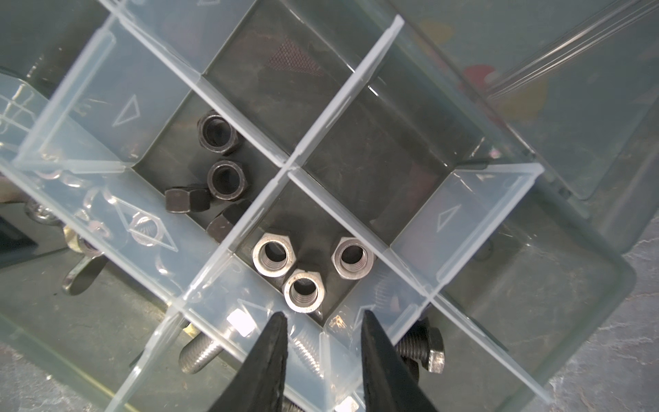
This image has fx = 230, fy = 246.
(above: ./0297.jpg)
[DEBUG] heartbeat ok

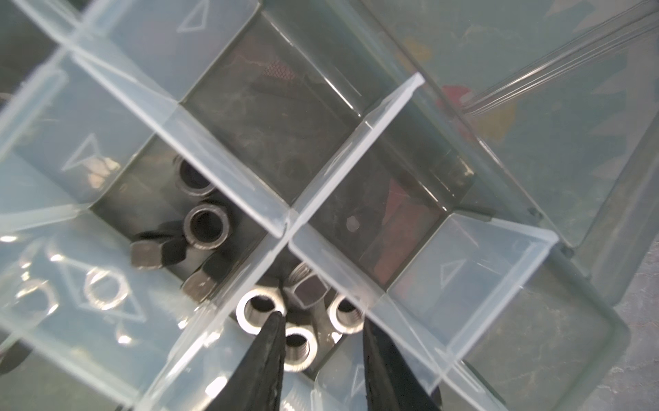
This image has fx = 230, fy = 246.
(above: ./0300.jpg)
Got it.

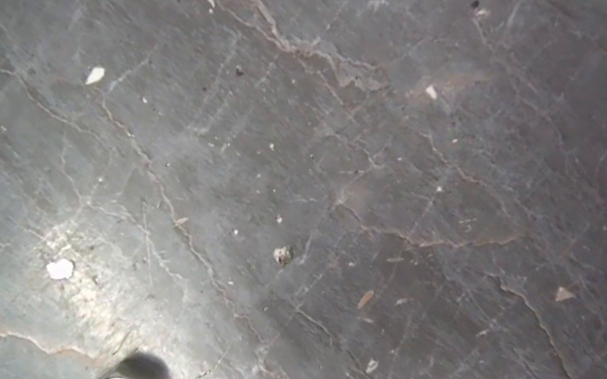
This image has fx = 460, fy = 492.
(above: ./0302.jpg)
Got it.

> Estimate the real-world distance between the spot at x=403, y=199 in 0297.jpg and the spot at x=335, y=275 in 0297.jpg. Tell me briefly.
Roughly 6.1 cm.
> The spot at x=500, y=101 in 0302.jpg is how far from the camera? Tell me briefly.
Roughly 15.1 cm from the viewpoint.
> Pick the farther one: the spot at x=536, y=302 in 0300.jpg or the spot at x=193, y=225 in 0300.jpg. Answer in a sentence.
The farther one is the spot at x=536, y=302 in 0300.jpg.
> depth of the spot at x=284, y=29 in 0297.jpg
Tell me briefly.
About 12.8 cm from the camera.
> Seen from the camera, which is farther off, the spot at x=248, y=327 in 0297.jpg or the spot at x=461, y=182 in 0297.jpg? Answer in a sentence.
The spot at x=461, y=182 in 0297.jpg is the more distant one.
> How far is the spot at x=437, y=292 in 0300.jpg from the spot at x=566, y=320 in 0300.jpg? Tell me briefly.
Best guess: 13.4 cm.
